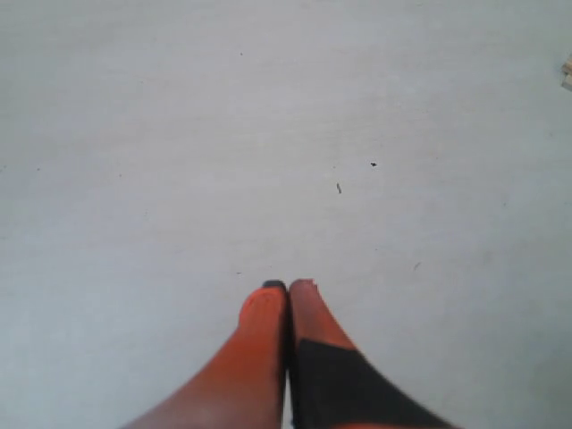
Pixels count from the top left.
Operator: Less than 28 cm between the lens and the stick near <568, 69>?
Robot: no
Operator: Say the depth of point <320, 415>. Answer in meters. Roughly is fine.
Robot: I'd say 0.06 m.
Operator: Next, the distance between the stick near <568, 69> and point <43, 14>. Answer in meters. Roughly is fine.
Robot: Straight line: 0.48 m.
